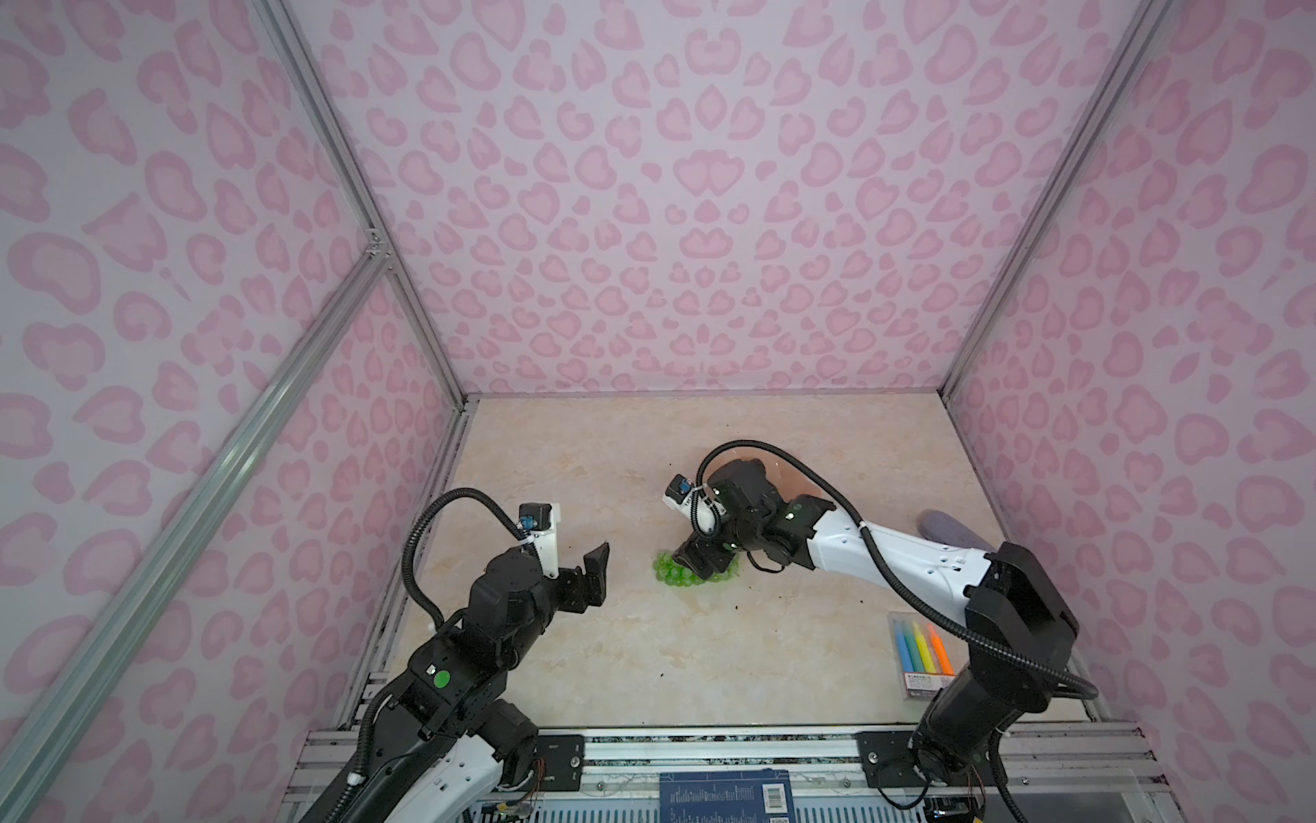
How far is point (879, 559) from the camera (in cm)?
51.1
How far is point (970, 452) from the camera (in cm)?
117.4
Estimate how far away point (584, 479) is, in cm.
108.6
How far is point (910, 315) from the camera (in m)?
1.105
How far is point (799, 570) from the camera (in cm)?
93.9
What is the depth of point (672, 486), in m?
0.747
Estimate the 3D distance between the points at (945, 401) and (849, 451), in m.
0.324
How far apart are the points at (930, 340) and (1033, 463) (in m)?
0.337
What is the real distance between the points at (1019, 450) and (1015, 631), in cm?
73.3
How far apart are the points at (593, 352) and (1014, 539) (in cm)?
96.8
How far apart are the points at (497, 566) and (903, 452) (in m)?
0.909
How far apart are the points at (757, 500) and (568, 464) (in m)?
0.561
